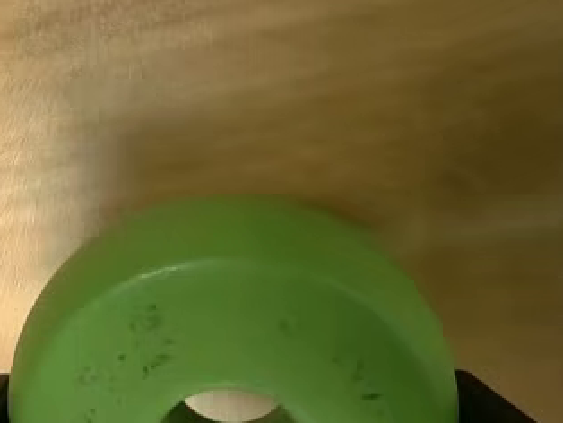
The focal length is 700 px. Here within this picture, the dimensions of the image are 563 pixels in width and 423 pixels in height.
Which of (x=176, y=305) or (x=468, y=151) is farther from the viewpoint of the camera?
(x=468, y=151)

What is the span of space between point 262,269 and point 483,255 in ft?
0.162

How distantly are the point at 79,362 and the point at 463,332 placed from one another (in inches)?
2.51

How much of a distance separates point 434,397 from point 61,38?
0.068 m

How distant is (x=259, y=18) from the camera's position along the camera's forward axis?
0.097 metres

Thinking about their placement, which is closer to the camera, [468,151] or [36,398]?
[36,398]

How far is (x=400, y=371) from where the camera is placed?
77 millimetres

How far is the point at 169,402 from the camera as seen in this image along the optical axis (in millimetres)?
77

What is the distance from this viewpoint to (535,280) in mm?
112

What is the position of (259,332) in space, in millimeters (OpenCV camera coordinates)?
(-2, 13, 75)

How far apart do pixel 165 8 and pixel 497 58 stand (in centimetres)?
4.7

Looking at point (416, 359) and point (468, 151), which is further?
point (468, 151)

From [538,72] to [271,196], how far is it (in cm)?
4.2

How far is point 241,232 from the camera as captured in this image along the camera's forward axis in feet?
0.254

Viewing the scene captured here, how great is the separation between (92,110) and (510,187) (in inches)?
2.48

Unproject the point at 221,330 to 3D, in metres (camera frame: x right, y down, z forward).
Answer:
(-0.006, 0.013, 0.075)

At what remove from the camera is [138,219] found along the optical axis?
8.6 cm

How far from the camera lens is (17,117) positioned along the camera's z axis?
100mm

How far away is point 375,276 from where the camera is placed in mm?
79

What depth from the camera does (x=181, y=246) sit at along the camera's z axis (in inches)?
2.98

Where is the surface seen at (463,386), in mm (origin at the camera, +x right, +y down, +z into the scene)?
(21, 21, 86)
